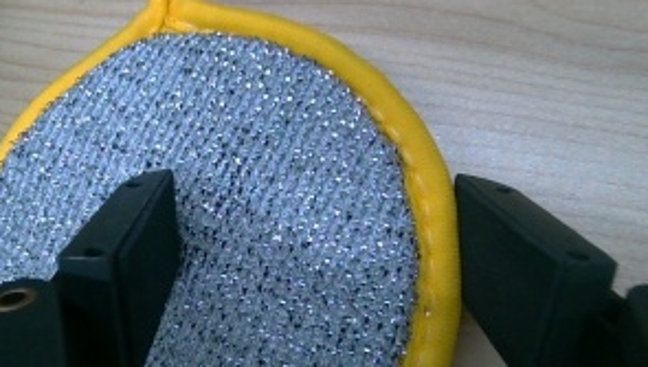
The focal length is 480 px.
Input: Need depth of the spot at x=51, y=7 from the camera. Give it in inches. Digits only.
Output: 5.9
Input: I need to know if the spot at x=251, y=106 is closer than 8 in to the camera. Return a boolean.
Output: True
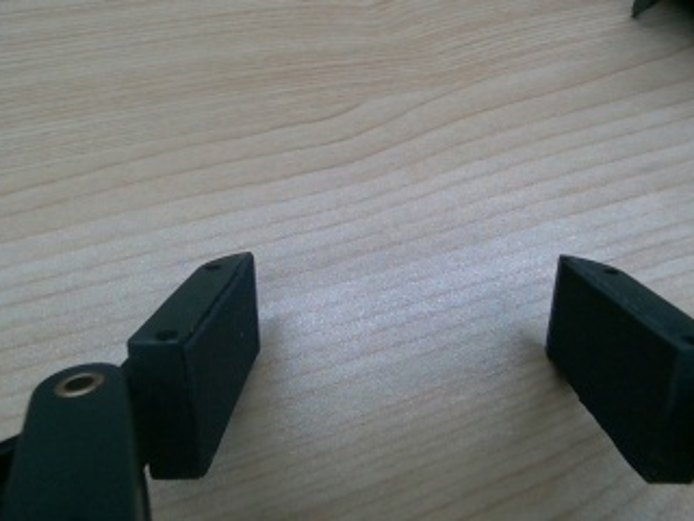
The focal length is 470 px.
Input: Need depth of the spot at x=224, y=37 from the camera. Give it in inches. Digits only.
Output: 6.4
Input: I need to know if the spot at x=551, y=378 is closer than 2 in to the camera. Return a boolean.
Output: False
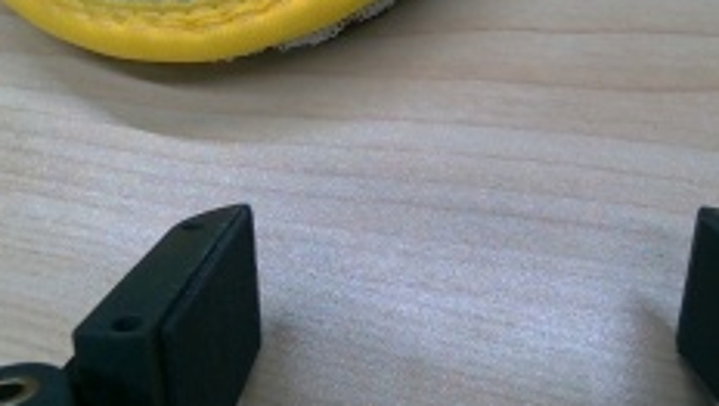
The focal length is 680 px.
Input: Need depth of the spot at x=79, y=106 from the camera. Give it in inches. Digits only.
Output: 5.4
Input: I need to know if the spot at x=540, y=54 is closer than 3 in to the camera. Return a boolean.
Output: False
